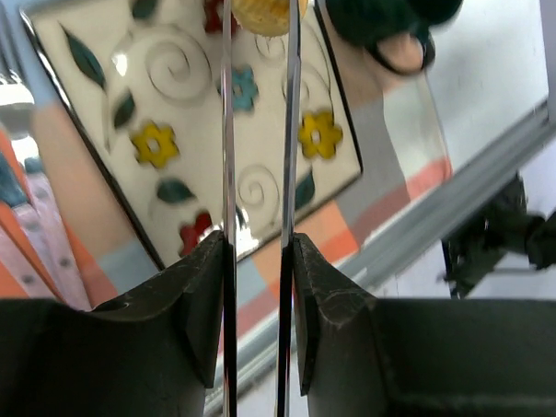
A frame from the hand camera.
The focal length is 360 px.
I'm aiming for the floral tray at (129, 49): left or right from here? The answer is left.
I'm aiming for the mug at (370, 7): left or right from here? The answer is right.
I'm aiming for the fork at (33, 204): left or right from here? The answer is left.
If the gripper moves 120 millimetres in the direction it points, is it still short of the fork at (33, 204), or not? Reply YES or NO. NO.
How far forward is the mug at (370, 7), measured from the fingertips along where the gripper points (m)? About 0.228 metres along the axis.
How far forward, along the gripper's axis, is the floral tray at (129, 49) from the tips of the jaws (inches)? 5.7 inches forward.
